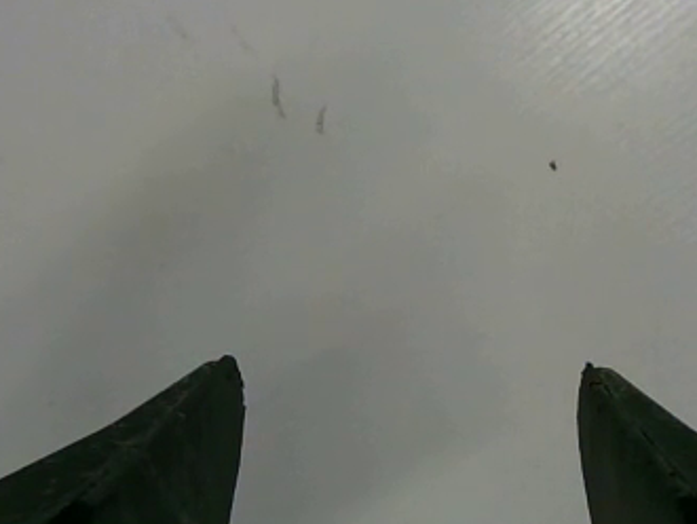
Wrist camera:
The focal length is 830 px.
Q1. Please tell me whether the spot at (628, 455) or the spot at (362, 353) is farther from the camera.
A1. the spot at (362, 353)

Q2. Next, the distance between the spot at (106, 444) and the spot at (36, 353).
A2. 22.7 cm

Q3. Determine the distance from the spot at (518, 186) to the spot at (628, 455).
A3. 18.7 cm

Q4. Estimate the camera's range to the spot at (518, 186).
A4. 28.2 cm

Q5. Is the spot at (393, 387) nearer to the camera than the spot at (106, 444), or the other way round?
A5. the spot at (106, 444)

